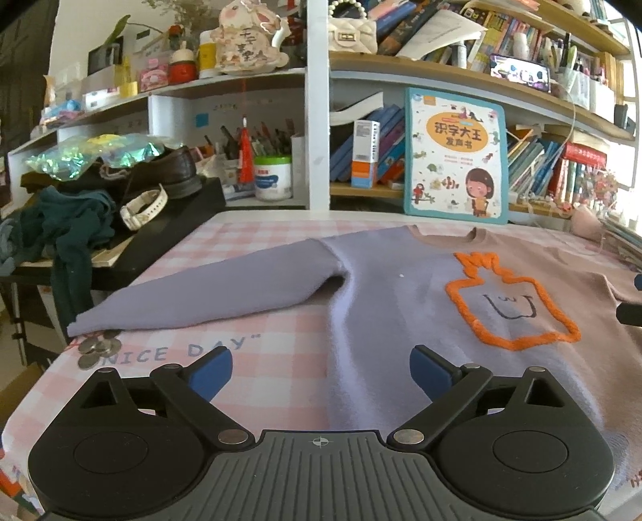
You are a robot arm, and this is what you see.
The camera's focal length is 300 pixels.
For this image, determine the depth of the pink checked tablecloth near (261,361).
21 cm.
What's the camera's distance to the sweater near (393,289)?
29 cm.
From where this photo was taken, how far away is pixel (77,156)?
36 cm.
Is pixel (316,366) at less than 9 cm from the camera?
No.
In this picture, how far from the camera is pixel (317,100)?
50 cm.
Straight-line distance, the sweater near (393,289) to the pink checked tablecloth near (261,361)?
15 cm.
